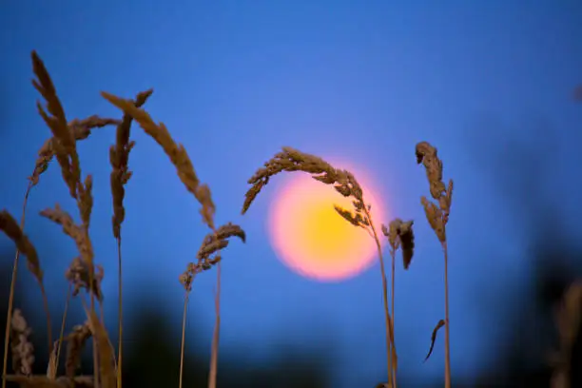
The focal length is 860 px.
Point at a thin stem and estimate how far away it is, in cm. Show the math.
Location: (393, 293)
Edges: (393, 249), (395, 372)
Span in the image = √((395 - 393)² + (372 - 249)²) = 123 px
Real span ≈ 8.7 cm
Distance from the camera = focal length · real span / span in the image = 860 · 8.7 / 123 = 60.8 cm
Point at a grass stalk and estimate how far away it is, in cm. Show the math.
Location: (62, 329)
Edges: (56, 374), (69, 283)
Span in the image = √((69 - 56)² + (374 - 283)²) = 92 px
Real span ≈ 6.4 cm
Distance from the camera = focal length · real span / span in the image = 860 · 6.4 / 92 = 59.8 cm
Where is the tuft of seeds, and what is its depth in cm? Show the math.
Location: (121, 164)
Edges: (113, 234), (138, 93)
Span in the image = √((138 - 113)² + (234 - 93)²) = 143 px
Real span ≈ 9.4 cm
Distance from the camera = focal length · real span / span in the image = 860 · 9.4 / 143 = 56.5 cm
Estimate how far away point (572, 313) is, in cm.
36.9
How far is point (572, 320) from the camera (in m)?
0.369
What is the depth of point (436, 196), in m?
0.633
